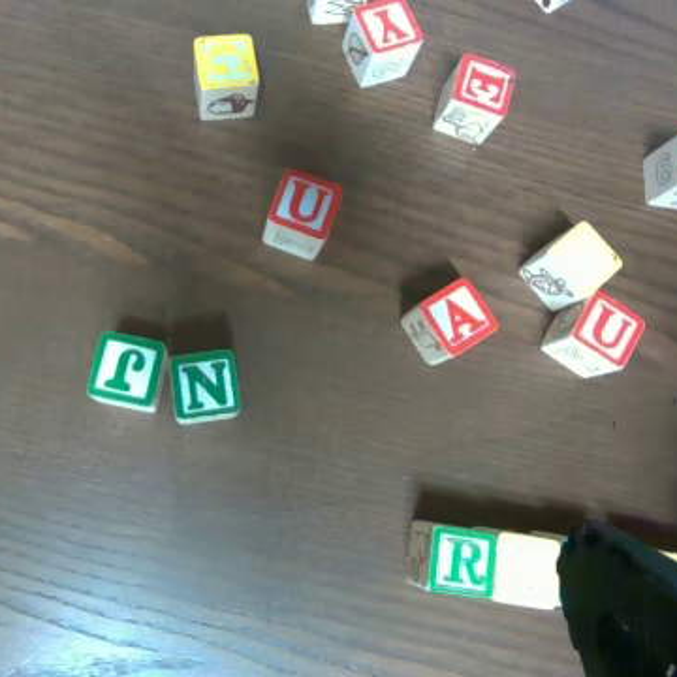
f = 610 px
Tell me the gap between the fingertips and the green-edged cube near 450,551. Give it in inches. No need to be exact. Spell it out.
eight inches

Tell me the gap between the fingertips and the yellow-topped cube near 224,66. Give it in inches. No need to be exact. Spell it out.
eleven inches

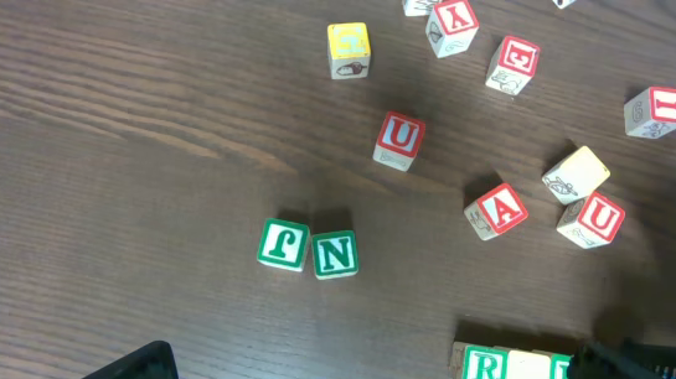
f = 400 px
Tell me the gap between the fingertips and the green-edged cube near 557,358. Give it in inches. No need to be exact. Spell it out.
nine inches

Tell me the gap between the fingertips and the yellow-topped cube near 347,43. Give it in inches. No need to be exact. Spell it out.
eleven inches

